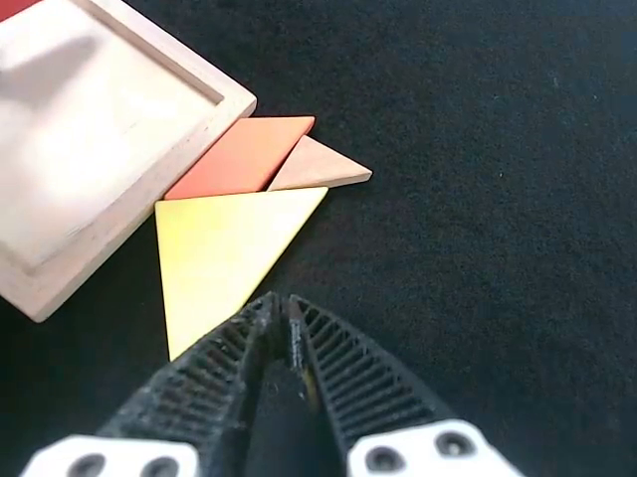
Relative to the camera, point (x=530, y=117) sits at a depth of 24 cm.
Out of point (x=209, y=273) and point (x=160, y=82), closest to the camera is point (x=209, y=273).
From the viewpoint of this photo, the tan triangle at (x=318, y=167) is 19 cm away.
